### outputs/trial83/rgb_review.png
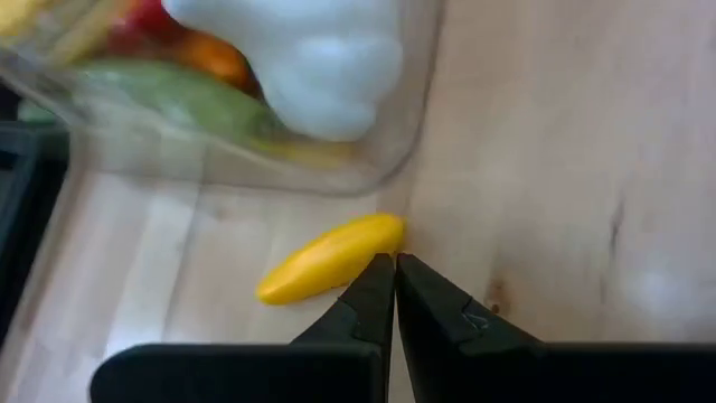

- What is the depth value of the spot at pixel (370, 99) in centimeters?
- 11.7 centimetres
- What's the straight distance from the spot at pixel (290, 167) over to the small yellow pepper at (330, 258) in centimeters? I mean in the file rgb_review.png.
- 5.1 centimetres
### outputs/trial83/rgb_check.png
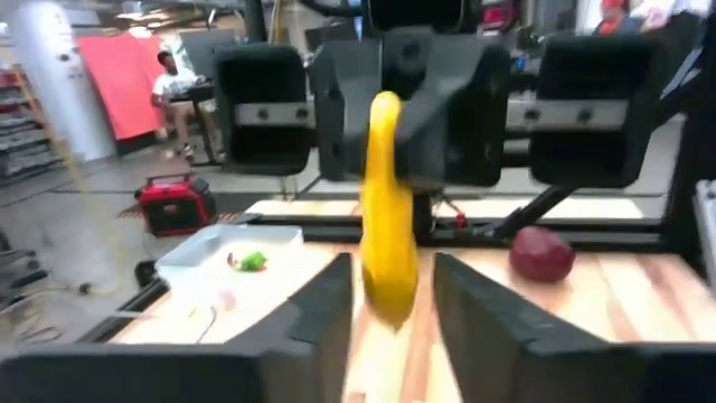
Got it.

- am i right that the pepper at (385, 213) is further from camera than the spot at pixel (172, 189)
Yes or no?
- no
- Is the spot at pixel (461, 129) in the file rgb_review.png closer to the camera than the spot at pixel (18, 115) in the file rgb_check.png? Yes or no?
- yes
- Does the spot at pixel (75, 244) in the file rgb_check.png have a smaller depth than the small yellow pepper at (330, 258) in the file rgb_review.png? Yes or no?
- no
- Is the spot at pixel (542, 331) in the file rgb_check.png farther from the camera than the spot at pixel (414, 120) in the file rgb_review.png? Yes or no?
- no
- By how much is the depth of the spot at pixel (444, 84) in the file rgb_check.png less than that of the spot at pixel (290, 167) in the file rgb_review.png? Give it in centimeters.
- 2.8 centimetres
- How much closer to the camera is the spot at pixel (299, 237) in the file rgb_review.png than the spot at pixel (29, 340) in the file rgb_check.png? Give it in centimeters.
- 177.8 centimetres
